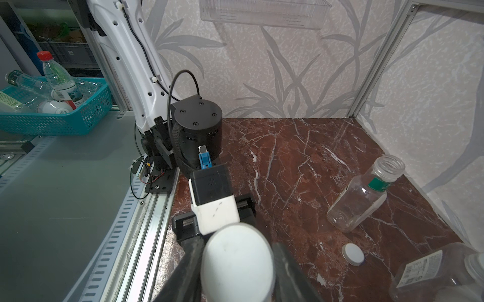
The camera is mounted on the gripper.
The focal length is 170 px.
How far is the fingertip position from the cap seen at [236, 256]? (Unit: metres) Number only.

0.010

